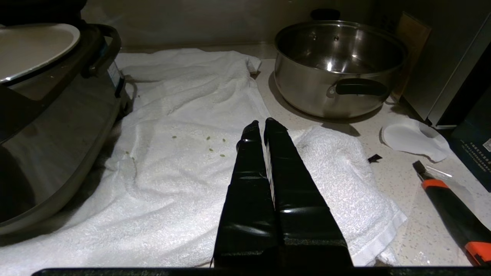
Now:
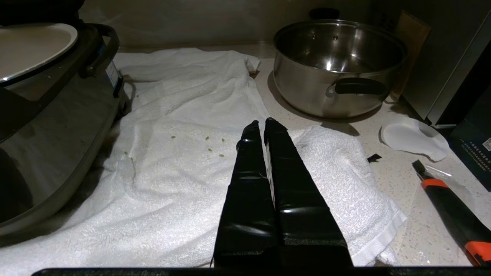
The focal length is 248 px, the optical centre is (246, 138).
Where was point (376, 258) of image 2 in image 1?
[377, 258]
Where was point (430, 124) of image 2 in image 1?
[431, 125]
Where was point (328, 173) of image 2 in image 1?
[329, 173]
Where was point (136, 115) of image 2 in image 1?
[137, 115]
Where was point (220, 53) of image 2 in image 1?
[221, 54]
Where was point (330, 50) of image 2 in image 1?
[331, 51]
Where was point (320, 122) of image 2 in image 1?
[320, 123]
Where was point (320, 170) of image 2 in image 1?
[321, 170]
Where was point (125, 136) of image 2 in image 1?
[126, 136]
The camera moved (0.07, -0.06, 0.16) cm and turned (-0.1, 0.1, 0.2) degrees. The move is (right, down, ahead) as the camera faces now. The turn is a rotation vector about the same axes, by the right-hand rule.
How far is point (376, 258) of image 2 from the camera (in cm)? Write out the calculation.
Match in image 1: (377, 258)
Lens distortion: small
Corrected for the turn = (377, 258) rotated by (0.1, -0.1, -0.2) degrees = (377, 257)
Shift in x = 377 − 376 = 1 px, too small to triangulate
Estimated depth ≈ 27.2 cm
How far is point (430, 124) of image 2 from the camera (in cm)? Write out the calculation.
Match in image 1: (431, 125)
Lens distortion: small
Corrected for the turn = (431, 125) rotated by (0.1, -0.1, -0.2) degrees = (430, 124)
Shift in x = 430 − 430 = 0 px, too small to triangulate
Estimated depth ≈ 45.2 cm
